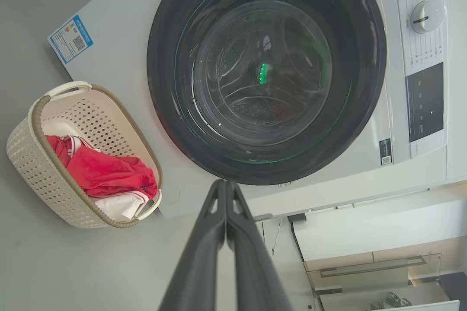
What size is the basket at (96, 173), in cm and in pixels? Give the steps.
Physical size ≈ 26.2 cm
Opposite edges: (40, 98), (134, 224)
Size in the image = √((134 - 40)² + (224 - 98)²) = 157 px
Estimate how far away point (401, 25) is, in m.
0.330
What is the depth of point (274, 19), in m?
0.414
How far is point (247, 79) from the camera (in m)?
0.480
